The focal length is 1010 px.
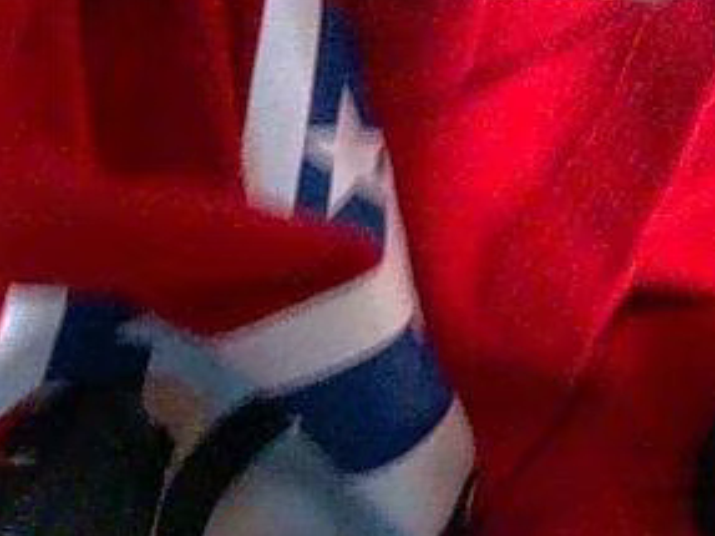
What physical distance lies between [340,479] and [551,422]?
0.02 meters

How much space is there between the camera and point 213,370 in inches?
3.75

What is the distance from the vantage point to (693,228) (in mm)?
103

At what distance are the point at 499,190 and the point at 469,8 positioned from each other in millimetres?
18

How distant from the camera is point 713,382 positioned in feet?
0.34

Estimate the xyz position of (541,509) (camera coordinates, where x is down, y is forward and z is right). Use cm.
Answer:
(2.4, 9.9, 1.8)

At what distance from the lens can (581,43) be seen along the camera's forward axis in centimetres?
10.2

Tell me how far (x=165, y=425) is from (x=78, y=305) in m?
0.01

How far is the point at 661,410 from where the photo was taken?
0.334ft

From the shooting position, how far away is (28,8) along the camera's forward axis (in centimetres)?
8.0

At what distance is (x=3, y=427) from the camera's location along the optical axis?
0.09 metres

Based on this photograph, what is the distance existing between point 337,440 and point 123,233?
0.03 m

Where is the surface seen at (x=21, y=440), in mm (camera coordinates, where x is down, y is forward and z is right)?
(15, 84, -28)

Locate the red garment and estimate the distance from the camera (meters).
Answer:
(653, 350), 0.104 meters

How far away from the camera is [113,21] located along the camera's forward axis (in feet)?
0.30
